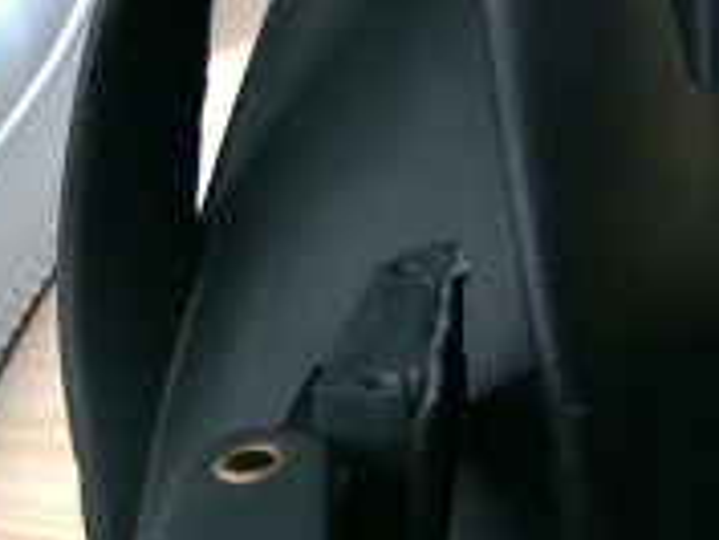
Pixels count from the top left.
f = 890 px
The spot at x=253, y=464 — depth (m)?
0.073 meters
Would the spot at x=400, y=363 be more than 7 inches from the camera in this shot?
No
